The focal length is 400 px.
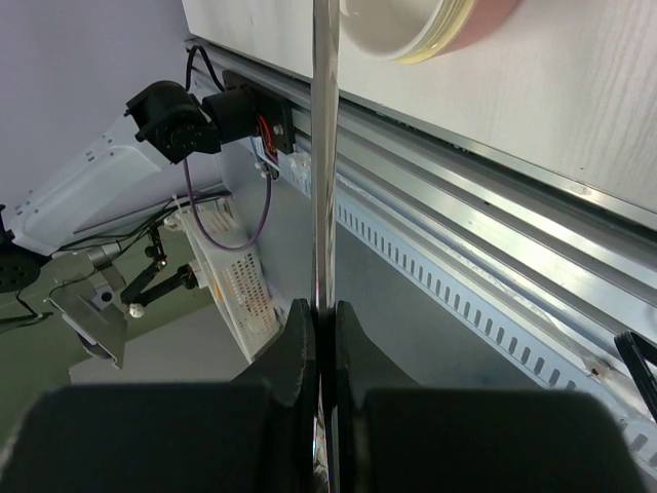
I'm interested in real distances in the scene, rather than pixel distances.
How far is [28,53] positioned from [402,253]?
2.199 ft

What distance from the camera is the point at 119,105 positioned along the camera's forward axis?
28.64 inches

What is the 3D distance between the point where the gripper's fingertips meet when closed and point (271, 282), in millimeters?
749

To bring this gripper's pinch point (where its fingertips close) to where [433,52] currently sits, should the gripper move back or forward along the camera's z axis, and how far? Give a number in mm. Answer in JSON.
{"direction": "forward", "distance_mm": 55}

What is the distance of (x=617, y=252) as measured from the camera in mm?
204

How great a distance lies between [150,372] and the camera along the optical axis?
2532mm

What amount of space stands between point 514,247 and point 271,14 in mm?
340

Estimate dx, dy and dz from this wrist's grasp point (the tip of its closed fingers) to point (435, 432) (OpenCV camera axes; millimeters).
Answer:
(10, -5, -117)

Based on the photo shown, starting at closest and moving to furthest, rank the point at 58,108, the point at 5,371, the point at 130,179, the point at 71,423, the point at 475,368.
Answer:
the point at 71,423 < the point at 475,368 < the point at 130,179 < the point at 58,108 < the point at 5,371

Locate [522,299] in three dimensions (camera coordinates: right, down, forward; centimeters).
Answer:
(12.9, 3.3, 27.2)

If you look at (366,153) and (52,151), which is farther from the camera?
(52,151)

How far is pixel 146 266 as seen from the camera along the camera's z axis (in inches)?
57.15

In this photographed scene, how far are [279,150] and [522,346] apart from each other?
0.363 meters

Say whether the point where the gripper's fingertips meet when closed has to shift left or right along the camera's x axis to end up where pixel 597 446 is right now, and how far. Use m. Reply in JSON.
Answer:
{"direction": "right", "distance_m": 0.022}

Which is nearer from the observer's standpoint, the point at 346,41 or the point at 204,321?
the point at 346,41

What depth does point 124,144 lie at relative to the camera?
18.00 inches

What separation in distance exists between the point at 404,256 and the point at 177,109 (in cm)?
30.2

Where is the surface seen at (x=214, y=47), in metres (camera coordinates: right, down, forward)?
(-0.184, -0.316, 0.620)

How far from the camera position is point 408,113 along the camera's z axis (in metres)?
0.297

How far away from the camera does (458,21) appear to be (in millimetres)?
184

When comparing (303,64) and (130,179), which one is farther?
(130,179)

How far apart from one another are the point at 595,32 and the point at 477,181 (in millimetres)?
108

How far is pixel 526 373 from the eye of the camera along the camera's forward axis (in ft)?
0.978

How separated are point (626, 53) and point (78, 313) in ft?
3.134

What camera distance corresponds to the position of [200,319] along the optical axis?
9.354 ft

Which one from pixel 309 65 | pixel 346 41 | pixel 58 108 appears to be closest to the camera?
pixel 346 41

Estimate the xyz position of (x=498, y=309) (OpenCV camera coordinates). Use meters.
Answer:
(0.123, 0.043, 0.296)
